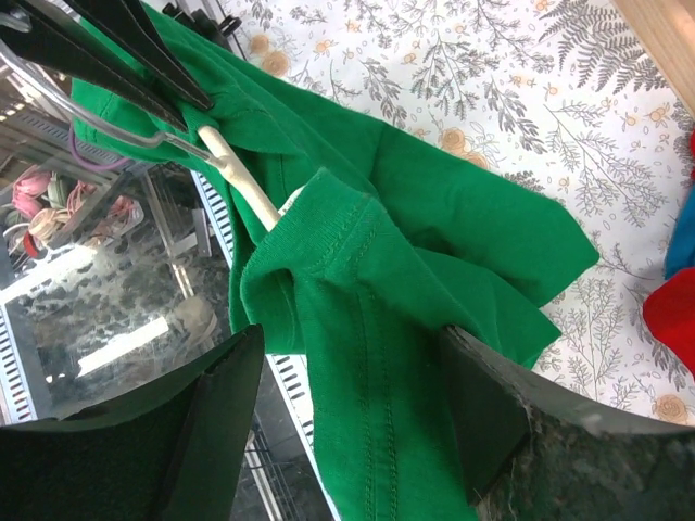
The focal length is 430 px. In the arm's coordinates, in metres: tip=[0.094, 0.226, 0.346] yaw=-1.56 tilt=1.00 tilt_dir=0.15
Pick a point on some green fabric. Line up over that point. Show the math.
Green fabric: at (363, 232)
Going straight down, the gripper lands at: (349, 318)
Gap right in the picture ≈ 0.008 m
Gap up in the picture ≈ 0.028 m
Picture right, in the arm's axes = (cos(yaw), sin(yaw)) = (cos(-1.56), sin(-1.56)) = (0.011, -1.000)
Picture up, in the arm's axes = (-sin(yaw), cos(yaw)) = (1.000, 0.011)
Move = gap right * picture right + gap up * picture up = 0.008 * (0.011, -1.000) + 0.028 * (1.000, 0.011) = (0.028, -0.008) m
New position = tip + move = (0.094, 0.226) + (0.028, -0.008) = (0.122, 0.218) m
Length of the move = sqrt(0.028^2 + (-0.008)^2) = 0.029 m
Lined up to begin with (within 0.02 m)? 0.029 >= 0.02, so no
